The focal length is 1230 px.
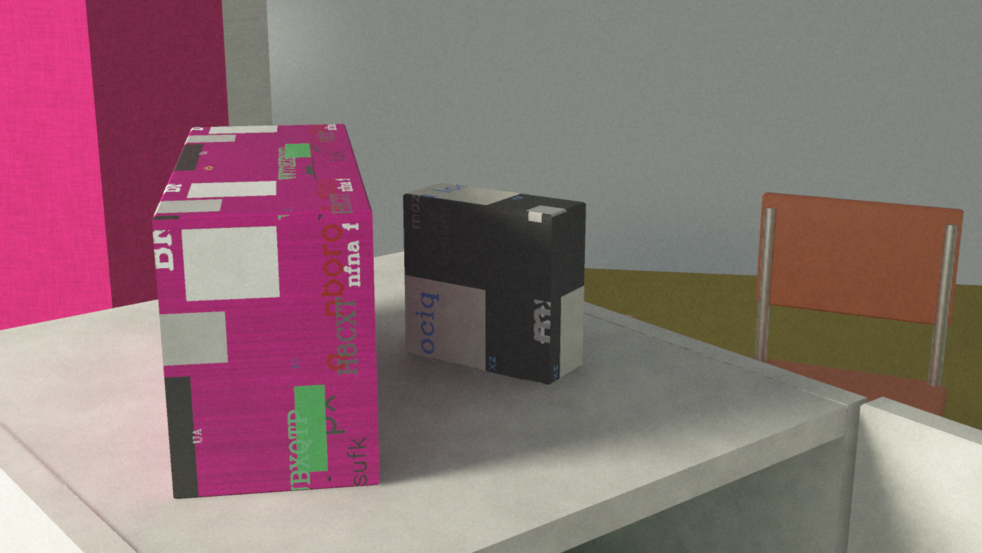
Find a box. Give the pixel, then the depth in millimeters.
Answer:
(267, 312), 386 millimeters

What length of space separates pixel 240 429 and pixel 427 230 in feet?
0.48

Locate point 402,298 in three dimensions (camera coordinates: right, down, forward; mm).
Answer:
(-44, 11, 612)

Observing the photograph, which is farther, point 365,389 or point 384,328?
point 384,328

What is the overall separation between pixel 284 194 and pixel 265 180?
2.5 centimetres

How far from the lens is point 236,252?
379 mm

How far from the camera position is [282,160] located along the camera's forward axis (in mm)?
461

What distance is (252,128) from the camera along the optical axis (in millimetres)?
533

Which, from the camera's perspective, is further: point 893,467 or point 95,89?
point 95,89

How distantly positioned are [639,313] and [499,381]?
4.20 metres

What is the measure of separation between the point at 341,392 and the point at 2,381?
0.18 metres

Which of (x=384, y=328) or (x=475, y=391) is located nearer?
(x=475, y=391)

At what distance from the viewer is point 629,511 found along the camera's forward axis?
0.41 m

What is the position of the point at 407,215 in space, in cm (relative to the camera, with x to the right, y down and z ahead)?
(-3.5, -2.6, 51.5)

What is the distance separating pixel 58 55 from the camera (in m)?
1.69

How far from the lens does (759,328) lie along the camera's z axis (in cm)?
279.9

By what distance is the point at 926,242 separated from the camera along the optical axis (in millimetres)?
2612

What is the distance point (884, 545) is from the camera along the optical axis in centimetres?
48.2
